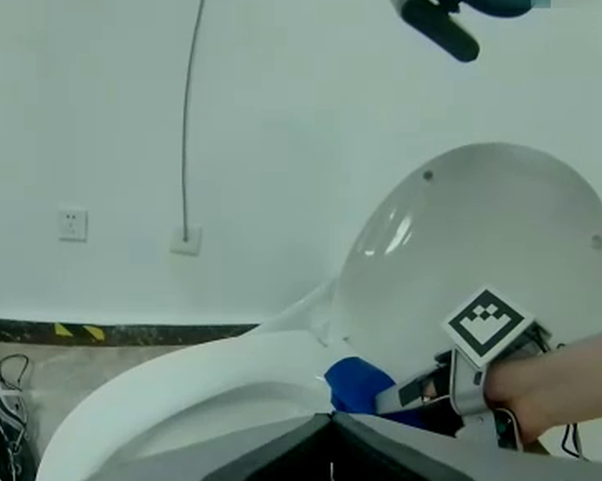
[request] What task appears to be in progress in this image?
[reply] Wiping a toilet
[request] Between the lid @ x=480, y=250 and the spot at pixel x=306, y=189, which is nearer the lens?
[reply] lid @ x=480, y=250
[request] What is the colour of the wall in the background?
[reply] White
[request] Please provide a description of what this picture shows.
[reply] A hand-operated gripper holds a blue item against a white toilet with its lid raised, in front of a plain wall with electrical sockets.
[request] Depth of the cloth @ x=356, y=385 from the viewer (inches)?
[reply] 10.6
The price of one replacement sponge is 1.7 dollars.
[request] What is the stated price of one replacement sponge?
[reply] 1.7 dollars
